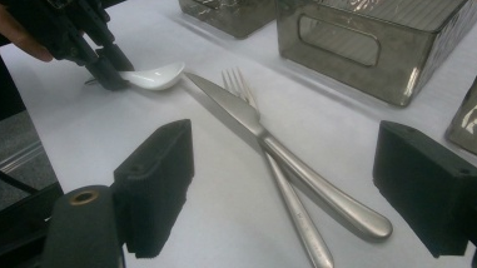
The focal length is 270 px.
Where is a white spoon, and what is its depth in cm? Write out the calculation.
Location: (157, 79)
Opposite edges: (129, 82), (180, 74)
Size in pixels = √((180 - 129)² + (82 - 74)²) = 52 px
Actual size ≈ 5.9 cm
Distance = focal length · actual size / size in pixels = 270 · 5.9 / 52 = 30.6 cm
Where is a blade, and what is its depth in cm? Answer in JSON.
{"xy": [239, 109], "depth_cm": 24.6}
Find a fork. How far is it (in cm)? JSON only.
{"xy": [235, 85], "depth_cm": 29.2}
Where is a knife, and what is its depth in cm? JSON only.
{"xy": [367, 221], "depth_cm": 17.7}
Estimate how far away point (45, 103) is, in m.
0.306
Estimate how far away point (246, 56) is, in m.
0.325
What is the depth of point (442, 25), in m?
0.194
